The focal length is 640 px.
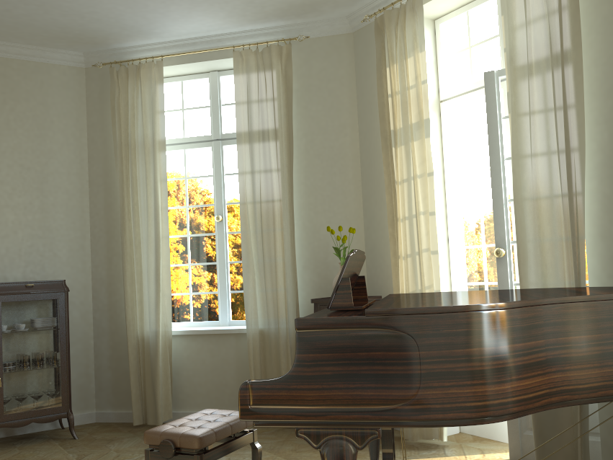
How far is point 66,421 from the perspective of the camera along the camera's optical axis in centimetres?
592

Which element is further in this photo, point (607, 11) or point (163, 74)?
point (163, 74)

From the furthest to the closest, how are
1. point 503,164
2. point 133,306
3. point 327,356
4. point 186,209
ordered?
1. point 186,209
2. point 133,306
3. point 503,164
4. point 327,356

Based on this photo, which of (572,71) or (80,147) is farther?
(80,147)

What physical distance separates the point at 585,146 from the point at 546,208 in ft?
1.42

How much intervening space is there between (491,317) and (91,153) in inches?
191

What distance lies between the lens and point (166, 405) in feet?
18.9

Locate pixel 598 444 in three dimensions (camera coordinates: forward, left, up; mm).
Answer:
(4131, -1864, -1368)

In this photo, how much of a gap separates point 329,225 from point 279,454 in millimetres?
2044

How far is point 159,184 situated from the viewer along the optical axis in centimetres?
587

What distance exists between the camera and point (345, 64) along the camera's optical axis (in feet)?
19.1

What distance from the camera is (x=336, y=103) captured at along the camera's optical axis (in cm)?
582

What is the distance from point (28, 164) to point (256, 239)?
7.54 feet

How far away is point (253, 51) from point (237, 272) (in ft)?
6.85

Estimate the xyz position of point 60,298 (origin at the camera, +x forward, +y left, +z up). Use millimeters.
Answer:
(5482, 2146, -599)

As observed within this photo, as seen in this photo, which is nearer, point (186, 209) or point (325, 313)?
point (325, 313)

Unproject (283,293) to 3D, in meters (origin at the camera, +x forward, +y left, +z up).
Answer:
(5.64, 0.20, -0.56)

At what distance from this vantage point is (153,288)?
19.0 feet

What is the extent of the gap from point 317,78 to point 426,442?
326cm

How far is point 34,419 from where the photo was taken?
529 cm

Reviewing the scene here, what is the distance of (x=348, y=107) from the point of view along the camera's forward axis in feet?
19.0

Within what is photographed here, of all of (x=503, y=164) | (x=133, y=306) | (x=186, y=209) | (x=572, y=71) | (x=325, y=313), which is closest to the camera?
(x=325, y=313)

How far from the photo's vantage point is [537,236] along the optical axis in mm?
3972
